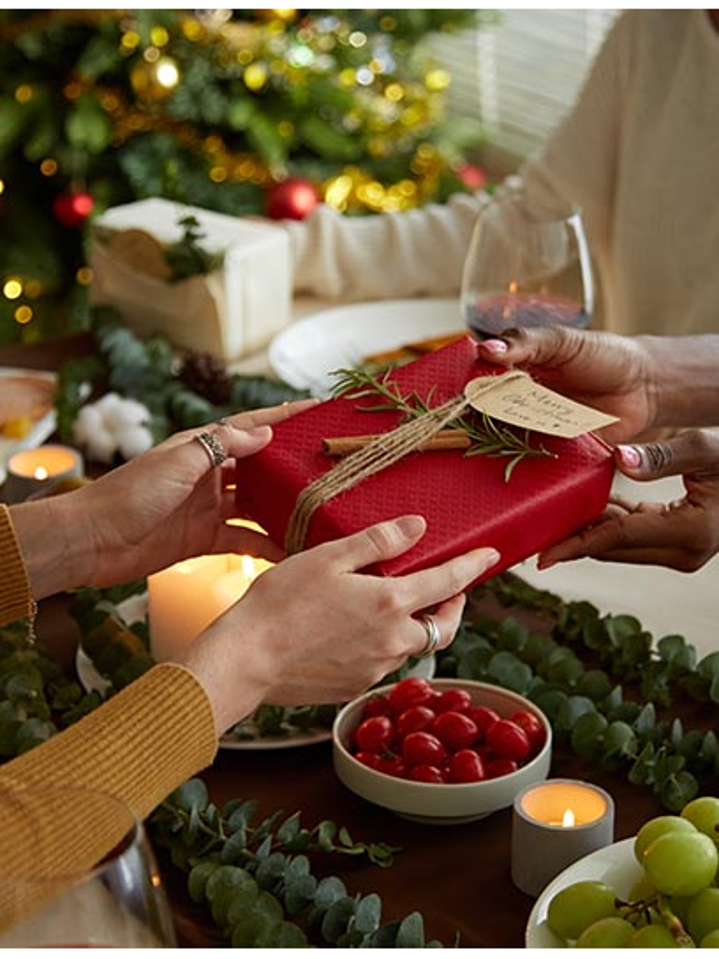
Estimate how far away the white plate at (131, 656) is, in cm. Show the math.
Opposite edges: (73, 599), (436, 672)
Real size ≈ 32.2 cm
Size in the image = sqrt((436 - 73)^2 + (672 - 599)^2) = 370 px
Focal length ≈ 1480 px
Distance = focal length * real size / size in the image = 1480 * 32.2 / 370 = 128.8 cm
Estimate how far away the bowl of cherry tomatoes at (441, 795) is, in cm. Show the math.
Opposite edges: (332, 752), (551, 752)
Real size ≈ 16.9 cm
Size in the image = 551 - 332 = 219 px
Distance = focal length * real size / size in the image = 1480 * 16.9 / 219 = 114.2 cm
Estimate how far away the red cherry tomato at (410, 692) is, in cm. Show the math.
Opposite edges: (387, 702), (431, 686)
Real size ≈ 3.7 cm
Size in the image = sqrt((431 - 387)^2 + (702 - 686)^2) = 47 px
Distance = focal length * real size / size in the image = 1480 * 3.7 / 47 = 116.5 cm
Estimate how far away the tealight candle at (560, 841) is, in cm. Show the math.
Opposite edges: (539, 783), (538, 896)
Real size ≈ 8.0 cm
Size in the image = sqrt((539 - 538)^2 + (896 - 783)^2) = 113 px
Distance = focal length * real size / size in the image = 1480 * 8.0 / 113 = 104.8 cm
